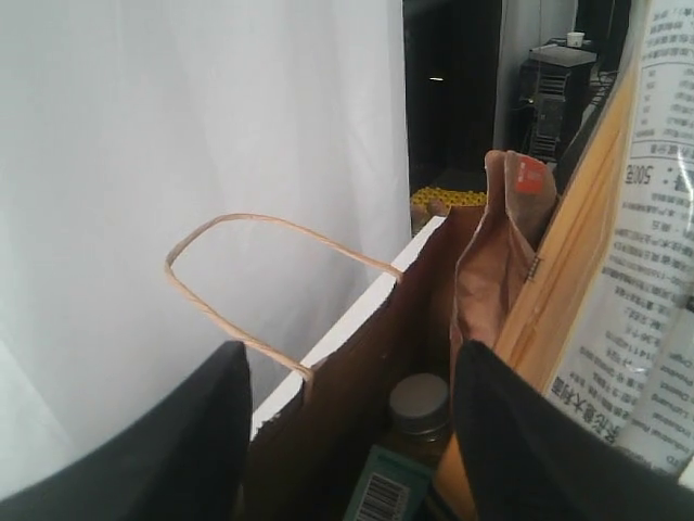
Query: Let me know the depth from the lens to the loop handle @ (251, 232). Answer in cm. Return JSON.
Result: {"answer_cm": 59.6}
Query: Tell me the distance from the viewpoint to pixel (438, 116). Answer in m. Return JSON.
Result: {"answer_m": 2.364}
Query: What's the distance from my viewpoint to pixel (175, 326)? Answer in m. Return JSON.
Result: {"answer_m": 0.519}
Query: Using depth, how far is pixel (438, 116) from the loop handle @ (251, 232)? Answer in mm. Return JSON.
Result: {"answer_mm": 1915}
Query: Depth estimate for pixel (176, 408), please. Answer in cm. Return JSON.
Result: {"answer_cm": 8.7}
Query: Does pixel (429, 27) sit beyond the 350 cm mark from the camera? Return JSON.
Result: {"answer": false}
